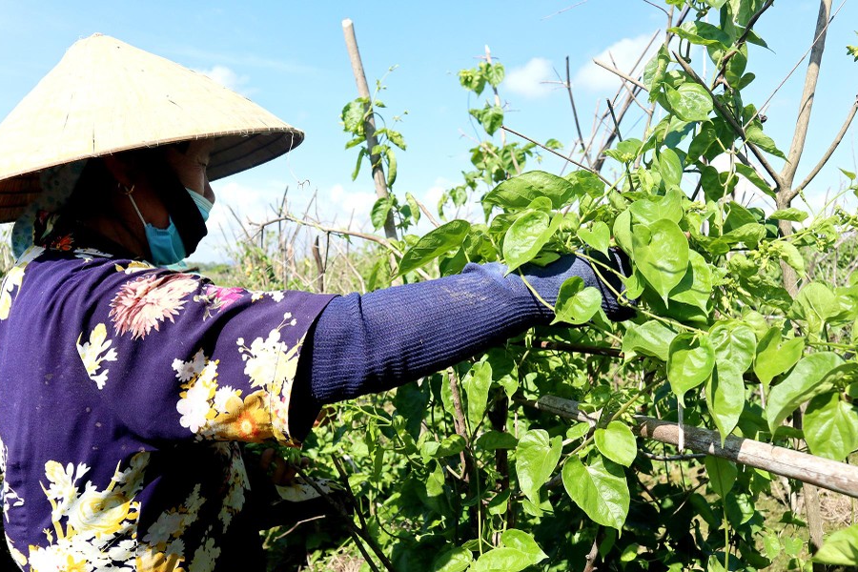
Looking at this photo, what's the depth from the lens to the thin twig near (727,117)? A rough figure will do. Approximately 92 cm
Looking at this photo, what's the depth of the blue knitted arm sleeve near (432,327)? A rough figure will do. Approximately 80 cm
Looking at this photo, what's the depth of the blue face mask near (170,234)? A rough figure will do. Approximately 103 cm
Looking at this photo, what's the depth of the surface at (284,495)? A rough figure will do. Approximately 127 cm
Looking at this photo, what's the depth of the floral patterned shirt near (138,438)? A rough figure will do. Approximately 88 cm
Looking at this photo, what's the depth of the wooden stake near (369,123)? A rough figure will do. Approximately 136 cm
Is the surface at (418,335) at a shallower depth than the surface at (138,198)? Yep
